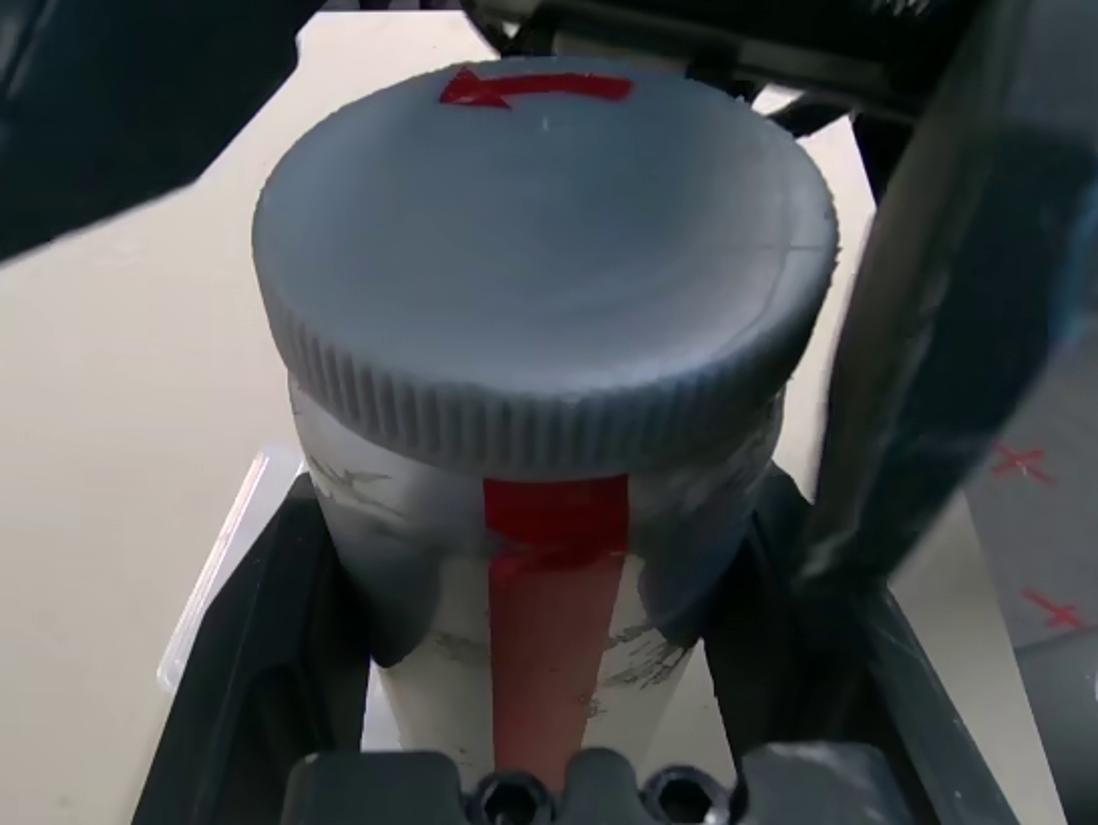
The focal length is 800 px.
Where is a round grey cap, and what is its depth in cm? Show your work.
Location: (547, 276)
Endpoints: (256, 268), (831, 268)
Size in pixels = 831 - 256 = 575 px
Actual size ≈ 4.9 cm
Distance = focal length × actual size / size in pixels = 800 × 4.9 / 575 = 6.8 cm
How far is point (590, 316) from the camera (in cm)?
6.3
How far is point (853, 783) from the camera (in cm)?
6.2
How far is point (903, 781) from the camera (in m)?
0.07
